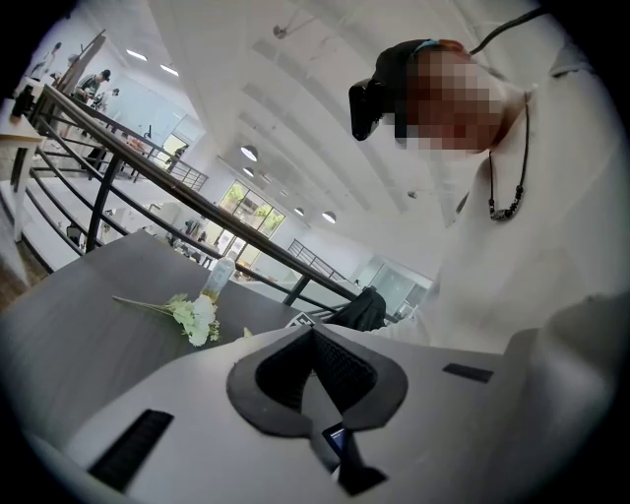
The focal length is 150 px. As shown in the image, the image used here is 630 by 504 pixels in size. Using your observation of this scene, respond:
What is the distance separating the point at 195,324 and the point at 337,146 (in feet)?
14.061

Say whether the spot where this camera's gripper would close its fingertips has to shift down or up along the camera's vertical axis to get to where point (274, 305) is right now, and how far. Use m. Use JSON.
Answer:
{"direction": "down", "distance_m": 0.248}

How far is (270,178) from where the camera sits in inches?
246.38

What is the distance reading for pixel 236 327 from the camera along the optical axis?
0.467 meters

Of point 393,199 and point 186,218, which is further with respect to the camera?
point 186,218

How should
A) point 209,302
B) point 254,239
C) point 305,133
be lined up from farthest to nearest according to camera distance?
point 305,133 > point 254,239 > point 209,302

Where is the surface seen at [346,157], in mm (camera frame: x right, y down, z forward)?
(877, -2536, 3479)

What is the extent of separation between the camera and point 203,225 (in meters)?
5.653

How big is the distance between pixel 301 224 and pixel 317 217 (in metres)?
0.891

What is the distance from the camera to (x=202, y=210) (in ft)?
2.072

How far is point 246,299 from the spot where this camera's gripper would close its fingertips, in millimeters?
669

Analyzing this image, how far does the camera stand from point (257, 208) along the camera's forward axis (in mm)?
6668

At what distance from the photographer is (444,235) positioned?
3.007m

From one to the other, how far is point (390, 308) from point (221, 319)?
533.8cm

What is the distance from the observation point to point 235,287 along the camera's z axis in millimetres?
689

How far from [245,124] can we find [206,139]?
55.25 inches

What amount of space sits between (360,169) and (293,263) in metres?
3.790

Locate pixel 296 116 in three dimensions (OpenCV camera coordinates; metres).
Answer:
(-0.407, -3.469, 2.980)

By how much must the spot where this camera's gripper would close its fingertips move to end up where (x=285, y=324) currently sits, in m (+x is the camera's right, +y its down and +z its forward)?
(-0.144, 0.312, 0.595)

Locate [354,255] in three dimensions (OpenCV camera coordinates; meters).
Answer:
(1.467, 0.097, 5.062)

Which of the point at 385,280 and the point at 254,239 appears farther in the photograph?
the point at 385,280

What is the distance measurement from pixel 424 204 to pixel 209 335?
431.9 centimetres

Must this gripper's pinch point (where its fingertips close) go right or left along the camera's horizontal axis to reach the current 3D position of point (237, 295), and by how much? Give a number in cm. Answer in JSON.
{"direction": "left", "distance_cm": 36.3}

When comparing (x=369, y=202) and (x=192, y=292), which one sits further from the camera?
(x=369, y=202)

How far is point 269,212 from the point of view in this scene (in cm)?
683.8

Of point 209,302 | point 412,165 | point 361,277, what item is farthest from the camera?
point 361,277

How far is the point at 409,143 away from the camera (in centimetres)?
205.7
